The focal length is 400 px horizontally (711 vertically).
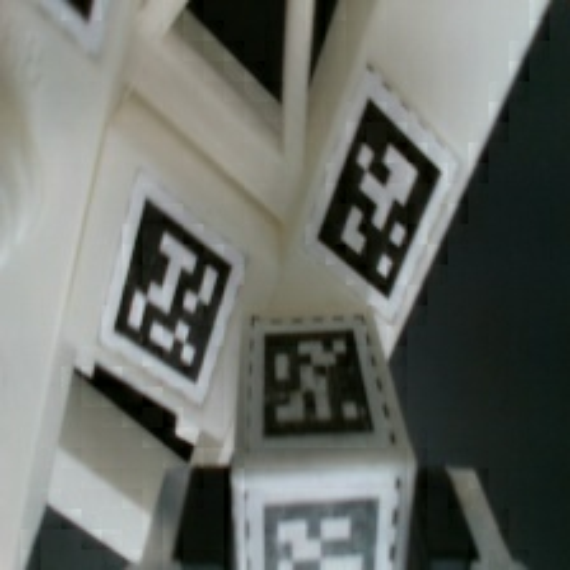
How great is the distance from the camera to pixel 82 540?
0.761ft

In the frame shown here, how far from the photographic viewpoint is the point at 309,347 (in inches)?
3.14

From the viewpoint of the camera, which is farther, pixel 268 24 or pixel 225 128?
pixel 268 24

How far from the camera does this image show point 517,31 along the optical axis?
0.277 feet

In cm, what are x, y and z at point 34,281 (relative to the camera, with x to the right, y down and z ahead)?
(-5.6, 0.0, 8.9)

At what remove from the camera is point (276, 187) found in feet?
0.32

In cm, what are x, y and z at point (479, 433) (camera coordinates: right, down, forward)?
(10.9, 4.9, 23.1)

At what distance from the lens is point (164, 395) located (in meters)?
0.10

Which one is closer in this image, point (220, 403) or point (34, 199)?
point (34, 199)

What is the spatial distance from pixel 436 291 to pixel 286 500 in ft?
0.52

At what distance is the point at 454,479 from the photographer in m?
0.08

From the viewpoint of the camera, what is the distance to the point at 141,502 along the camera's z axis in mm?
201

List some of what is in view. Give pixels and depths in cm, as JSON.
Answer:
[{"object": "block", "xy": [316, 382], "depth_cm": 7.5}]

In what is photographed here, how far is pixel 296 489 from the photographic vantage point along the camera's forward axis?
0.215 feet

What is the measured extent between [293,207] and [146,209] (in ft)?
0.11

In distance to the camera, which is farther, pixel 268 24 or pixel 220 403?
pixel 268 24

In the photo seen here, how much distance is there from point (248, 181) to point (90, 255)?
0.119 ft
